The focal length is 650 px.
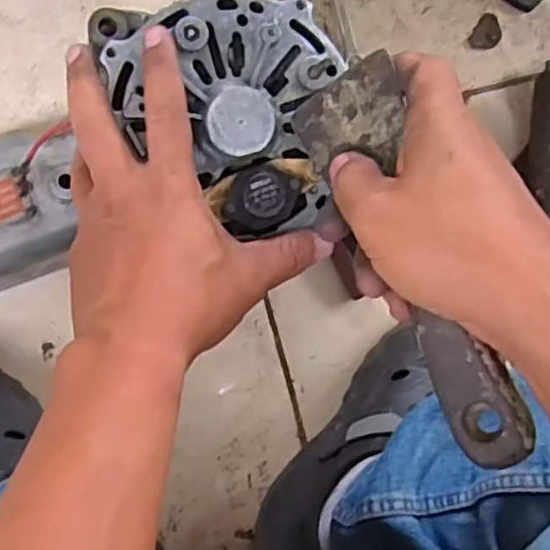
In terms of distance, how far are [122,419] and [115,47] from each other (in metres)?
0.19

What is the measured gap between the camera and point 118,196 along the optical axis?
1.010ft

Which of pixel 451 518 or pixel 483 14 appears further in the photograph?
pixel 483 14

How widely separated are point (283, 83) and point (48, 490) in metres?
0.23

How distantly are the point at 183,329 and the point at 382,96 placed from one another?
146mm

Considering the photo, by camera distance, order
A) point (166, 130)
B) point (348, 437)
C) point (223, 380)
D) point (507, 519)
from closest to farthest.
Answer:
point (166, 130)
point (507, 519)
point (348, 437)
point (223, 380)

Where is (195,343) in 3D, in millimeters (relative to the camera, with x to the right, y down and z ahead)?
(-35, 30, 286)

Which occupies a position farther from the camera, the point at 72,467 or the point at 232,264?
the point at 232,264

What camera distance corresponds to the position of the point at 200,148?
1.112ft

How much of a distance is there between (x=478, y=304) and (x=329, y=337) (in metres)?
0.36

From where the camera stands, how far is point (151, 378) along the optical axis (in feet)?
0.86

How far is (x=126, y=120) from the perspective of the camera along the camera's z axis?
326 millimetres

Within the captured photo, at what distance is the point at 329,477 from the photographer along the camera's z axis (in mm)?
518

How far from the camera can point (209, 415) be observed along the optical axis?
58.4cm

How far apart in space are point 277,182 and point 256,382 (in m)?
0.29

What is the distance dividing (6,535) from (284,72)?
0.833ft

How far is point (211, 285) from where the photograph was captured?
30.1 cm

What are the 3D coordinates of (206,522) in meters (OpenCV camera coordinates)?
(-0.062, 0.221, 0.581)

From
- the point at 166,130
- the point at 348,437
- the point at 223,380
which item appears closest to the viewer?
the point at 166,130

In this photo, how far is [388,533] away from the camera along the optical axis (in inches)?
16.93

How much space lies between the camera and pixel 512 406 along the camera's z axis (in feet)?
0.86

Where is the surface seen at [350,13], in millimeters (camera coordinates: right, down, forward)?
(67, -238, 601)
